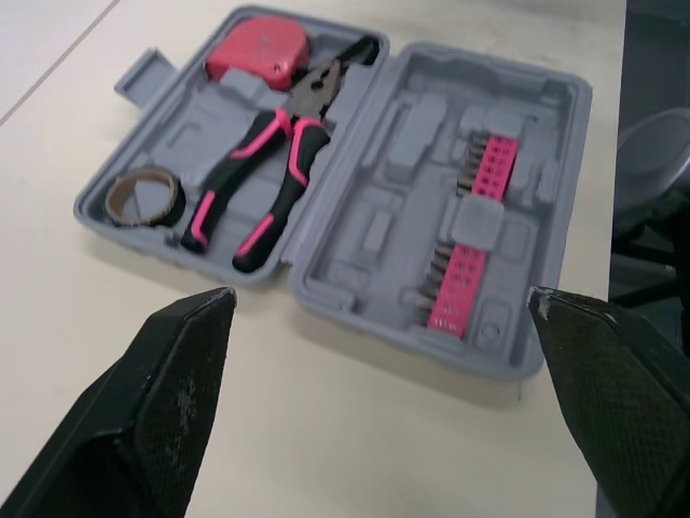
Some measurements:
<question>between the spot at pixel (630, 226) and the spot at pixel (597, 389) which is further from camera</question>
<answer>spot at pixel (630, 226)</answer>
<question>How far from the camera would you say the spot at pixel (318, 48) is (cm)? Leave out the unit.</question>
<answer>30.0</answer>
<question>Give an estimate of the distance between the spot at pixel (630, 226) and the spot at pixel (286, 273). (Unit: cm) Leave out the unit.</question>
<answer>31.4</answer>
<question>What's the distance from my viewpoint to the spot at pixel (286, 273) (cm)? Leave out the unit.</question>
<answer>21.8</answer>
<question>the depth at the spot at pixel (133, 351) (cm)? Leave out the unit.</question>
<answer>6.6</answer>
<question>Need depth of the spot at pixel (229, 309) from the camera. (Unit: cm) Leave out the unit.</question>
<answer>9.5</answer>
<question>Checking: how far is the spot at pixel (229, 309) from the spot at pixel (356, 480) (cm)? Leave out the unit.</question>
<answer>11.9</answer>
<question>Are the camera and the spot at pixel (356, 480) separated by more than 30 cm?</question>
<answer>No.</answer>
